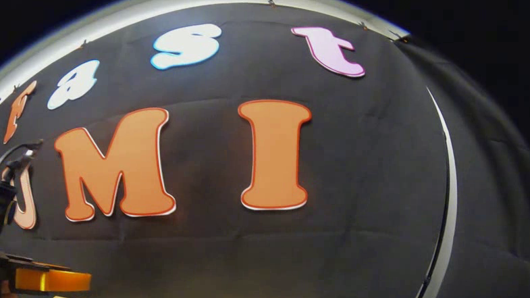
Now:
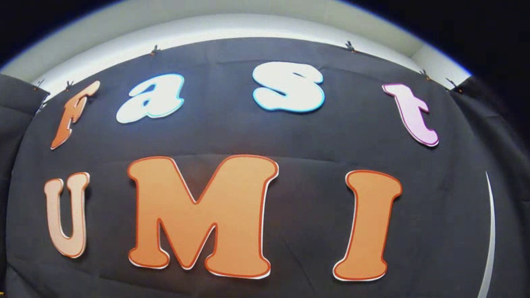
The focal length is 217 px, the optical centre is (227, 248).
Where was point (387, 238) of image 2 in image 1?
[299, 164]
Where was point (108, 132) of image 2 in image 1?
[41, 119]
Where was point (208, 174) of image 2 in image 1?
[112, 132]
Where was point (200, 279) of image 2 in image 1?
[122, 223]
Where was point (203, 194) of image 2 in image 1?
[109, 149]
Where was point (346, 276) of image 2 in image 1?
[257, 205]
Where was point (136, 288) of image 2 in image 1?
[78, 243]
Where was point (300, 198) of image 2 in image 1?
[193, 135]
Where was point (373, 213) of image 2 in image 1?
[275, 139]
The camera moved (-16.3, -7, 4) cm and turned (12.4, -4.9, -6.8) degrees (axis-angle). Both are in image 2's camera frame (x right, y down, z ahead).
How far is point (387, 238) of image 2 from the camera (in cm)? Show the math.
Same point in image 1: (299, 164)
Lens distortion: too large to triangulate
Depth ≈ 42.3 cm
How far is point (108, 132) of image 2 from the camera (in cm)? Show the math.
Same point in image 1: (41, 119)
Lens distortion: too large to triangulate
Depth ≈ 45.5 cm
